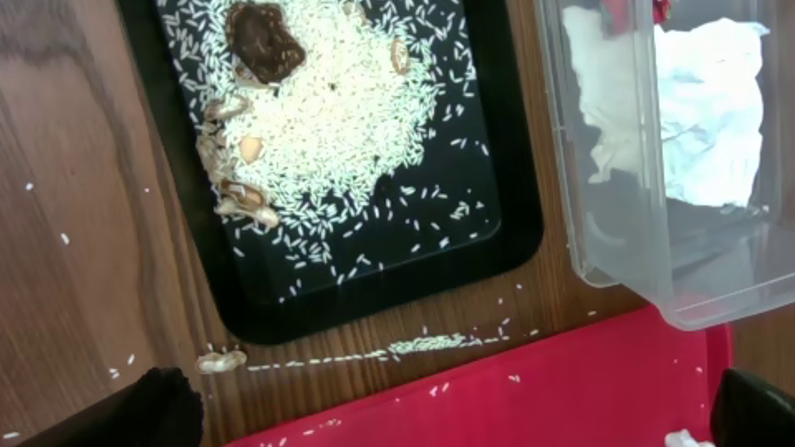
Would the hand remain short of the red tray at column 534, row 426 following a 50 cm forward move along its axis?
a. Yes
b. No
b
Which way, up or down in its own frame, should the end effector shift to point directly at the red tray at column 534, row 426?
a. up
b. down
b
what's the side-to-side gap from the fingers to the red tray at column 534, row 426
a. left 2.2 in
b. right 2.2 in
b
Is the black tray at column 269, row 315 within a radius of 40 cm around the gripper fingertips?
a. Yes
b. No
a
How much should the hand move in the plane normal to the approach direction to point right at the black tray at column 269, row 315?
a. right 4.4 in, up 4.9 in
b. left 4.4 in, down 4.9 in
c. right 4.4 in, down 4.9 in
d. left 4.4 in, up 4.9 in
b
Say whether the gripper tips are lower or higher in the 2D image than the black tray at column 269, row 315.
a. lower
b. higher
a
